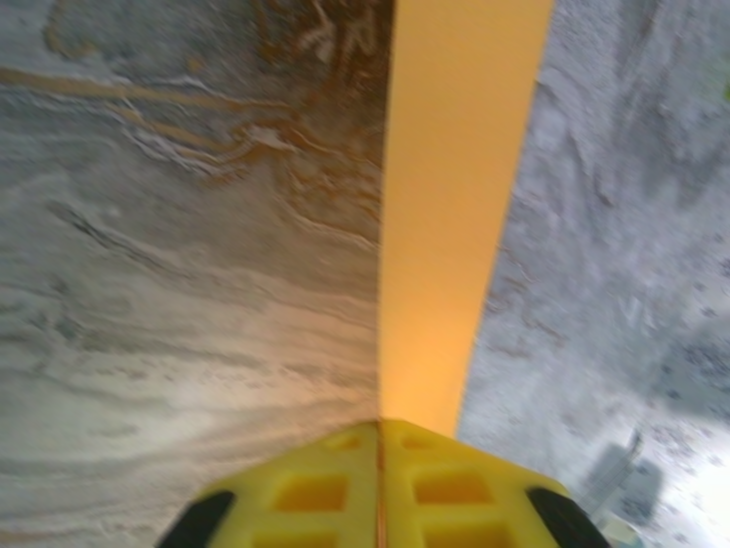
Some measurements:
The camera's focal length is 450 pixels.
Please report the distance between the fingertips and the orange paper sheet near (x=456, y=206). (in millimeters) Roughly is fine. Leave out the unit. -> 76
